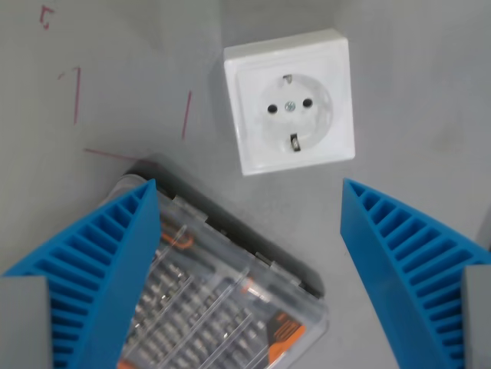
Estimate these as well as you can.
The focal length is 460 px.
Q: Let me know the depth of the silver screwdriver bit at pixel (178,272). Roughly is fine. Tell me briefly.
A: Close to 31 centimetres.
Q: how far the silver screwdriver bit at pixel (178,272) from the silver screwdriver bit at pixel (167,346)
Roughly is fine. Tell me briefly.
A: 6 centimetres
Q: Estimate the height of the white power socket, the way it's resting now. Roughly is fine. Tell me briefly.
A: It stands 5 centimetres high.
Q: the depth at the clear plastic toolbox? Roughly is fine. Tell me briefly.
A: 32 centimetres.
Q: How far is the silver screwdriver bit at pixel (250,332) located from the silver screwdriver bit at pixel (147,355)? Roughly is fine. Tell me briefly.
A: approx 8 centimetres
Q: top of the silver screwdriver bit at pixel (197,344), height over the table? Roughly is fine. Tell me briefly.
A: Its top is 2 centimetres up.
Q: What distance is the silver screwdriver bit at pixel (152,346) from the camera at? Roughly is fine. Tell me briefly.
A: Estimated at 33 centimetres.
